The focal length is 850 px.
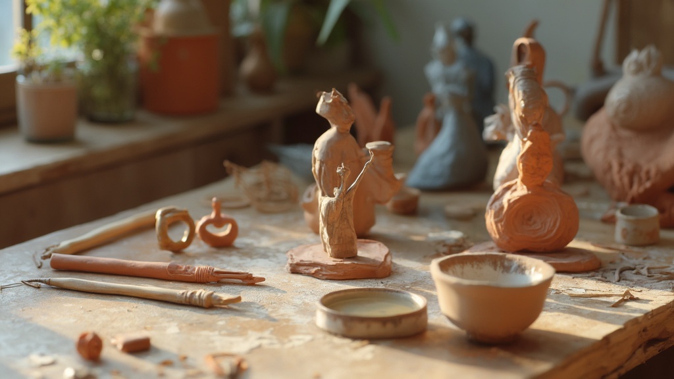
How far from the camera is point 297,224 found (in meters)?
2.51

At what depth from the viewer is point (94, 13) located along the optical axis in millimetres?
3283

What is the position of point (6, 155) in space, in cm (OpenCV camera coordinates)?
(-116, -12, 297)

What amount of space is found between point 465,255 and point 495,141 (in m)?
1.73

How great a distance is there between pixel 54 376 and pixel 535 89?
1.28m

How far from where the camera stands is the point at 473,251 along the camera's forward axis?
2207 mm

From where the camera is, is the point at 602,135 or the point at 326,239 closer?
the point at 326,239

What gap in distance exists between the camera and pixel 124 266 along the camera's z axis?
204 cm

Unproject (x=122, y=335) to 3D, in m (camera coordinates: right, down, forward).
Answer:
(-0.42, 0.29, 1.66)

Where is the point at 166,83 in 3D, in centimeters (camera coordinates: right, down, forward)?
(-74, -46, 366)

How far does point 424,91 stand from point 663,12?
134cm

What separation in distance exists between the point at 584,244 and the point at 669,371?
0.39 m

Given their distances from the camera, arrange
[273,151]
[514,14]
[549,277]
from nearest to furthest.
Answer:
[549,277] → [273,151] → [514,14]

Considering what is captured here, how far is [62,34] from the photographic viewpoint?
324 centimetres

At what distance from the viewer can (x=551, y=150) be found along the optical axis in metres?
2.24

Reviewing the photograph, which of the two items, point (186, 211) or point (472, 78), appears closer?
point (186, 211)

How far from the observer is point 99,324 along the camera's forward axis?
5.79 ft

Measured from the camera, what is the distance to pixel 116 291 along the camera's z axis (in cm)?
191

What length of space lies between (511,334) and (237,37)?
10.7 ft

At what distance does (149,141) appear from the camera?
3336mm

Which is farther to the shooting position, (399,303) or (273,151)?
(273,151)

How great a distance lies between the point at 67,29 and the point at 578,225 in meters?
2.12

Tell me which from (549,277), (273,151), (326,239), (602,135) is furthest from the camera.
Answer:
(273,151)
